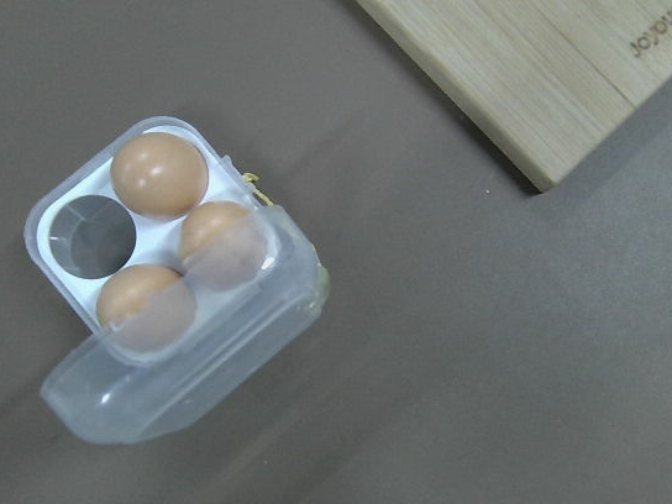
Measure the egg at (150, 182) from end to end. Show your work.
Real span ≈ 4.3 cm
Endpoints: (127, 206), (190, 144)
Span in pixels = √((190 − 127)² + (206 − 144)²) = 88 px
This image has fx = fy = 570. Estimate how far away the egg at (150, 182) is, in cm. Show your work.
Distance = focal length × real span ÷ span in pixels = 570 × 4.3 ÷ 88 = 27.9 cm
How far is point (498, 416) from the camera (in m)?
0.313
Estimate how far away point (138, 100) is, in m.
0.323
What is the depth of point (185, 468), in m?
0.308
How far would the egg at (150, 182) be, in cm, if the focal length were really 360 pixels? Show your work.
Distance = focal length × real span ÷ span in pixels = 360 × 4.3 ÷ 88 = 17.6 cm
